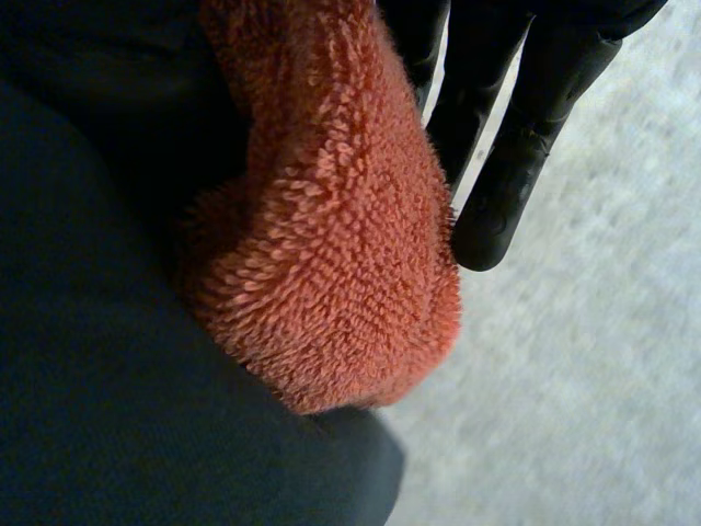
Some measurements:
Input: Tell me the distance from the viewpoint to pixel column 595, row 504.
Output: 0.501 m.
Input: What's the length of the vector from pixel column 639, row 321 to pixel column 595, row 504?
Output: 0.225 m.
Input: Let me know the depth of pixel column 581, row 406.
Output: 0.518 m.
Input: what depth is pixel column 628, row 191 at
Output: 0.558 m.
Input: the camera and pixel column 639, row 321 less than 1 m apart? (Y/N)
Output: Y.
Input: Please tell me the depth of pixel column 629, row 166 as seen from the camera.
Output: 0.563 m.
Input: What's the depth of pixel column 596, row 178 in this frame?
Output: 0.560 m.
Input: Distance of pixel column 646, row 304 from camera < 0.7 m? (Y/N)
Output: Y.
